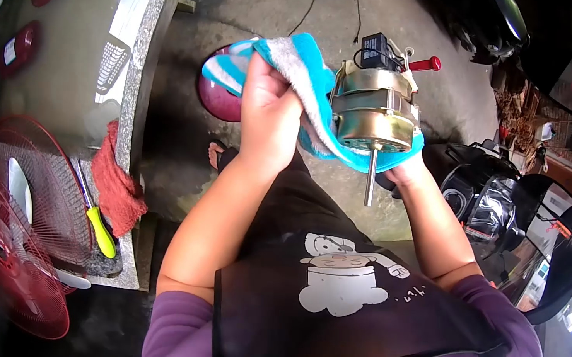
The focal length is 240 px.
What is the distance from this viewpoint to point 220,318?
0.606 ft

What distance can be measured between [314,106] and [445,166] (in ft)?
4.581

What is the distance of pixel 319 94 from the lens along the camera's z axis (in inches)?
7.77

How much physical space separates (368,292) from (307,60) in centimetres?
22.7

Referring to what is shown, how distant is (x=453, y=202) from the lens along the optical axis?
46.03 inches

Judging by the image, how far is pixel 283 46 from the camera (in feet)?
0.644

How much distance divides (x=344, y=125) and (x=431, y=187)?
0.605ft

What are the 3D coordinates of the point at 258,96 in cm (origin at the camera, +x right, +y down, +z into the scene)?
(-2.6, -7.6, 21.1)

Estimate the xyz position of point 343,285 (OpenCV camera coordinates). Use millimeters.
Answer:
(57, 109, 220)

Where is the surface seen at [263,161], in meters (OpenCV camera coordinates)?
(-0.022, -0.016, 0.228)

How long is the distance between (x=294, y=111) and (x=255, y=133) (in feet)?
0.135

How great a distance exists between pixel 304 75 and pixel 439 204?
0.895 feet

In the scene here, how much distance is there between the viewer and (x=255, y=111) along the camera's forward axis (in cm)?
21.3

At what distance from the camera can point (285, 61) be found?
19.0 cm

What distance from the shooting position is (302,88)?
19.4 centimetres

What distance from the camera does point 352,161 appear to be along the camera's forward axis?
264 millimetres

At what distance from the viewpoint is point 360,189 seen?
172.1 centimetres

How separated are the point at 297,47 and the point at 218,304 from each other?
9.75 inches
